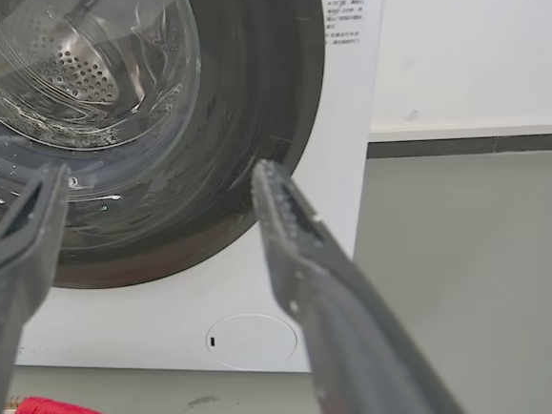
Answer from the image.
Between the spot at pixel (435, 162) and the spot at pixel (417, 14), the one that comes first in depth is the spot at pixel (417, 14).
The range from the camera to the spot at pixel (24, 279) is 7.8 cm.
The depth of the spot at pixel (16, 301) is 7.5 cm.
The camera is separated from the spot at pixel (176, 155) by 44.3 cm.
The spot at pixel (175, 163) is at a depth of 44.5 cm.
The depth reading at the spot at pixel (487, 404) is 71.4 cm.
